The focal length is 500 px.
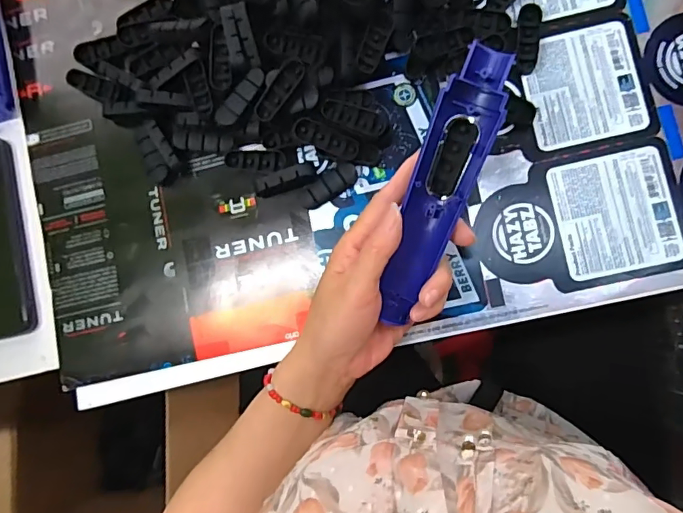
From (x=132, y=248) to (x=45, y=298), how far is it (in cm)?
8.4

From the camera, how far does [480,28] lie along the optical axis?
362mm

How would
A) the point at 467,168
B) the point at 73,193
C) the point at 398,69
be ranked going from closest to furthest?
1. the point at 467,168
2. the point at 398,69
3. the point at 73,193

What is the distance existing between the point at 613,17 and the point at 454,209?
203 millimetres

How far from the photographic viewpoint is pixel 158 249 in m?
0.40

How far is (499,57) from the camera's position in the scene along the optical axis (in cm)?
28.3

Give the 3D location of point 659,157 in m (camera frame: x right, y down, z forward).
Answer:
(0.226, -0.070, 0.334)

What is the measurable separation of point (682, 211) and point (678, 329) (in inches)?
11.54

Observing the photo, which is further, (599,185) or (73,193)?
(73,193)

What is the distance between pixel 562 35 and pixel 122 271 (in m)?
0.38

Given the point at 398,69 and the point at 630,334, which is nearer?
the point at 398,69

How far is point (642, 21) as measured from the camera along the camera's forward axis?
0.35 meters

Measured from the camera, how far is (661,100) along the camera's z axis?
1.114 feet

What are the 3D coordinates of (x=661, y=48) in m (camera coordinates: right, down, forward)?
(0.233, -0.150, 0.346)

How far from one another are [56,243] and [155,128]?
125 millimetres

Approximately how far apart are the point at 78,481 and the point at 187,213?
0.84 m

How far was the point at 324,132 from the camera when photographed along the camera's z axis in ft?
1.20

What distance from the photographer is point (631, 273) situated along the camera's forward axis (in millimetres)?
328

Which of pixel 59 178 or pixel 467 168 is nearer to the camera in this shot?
pixel 467 168

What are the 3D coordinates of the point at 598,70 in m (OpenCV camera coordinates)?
(0.189, -0.135, 0.352)

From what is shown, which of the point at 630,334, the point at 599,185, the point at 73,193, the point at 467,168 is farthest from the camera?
the point at 630,334

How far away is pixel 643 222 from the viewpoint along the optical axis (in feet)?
1.09

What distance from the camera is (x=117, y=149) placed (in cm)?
41.5
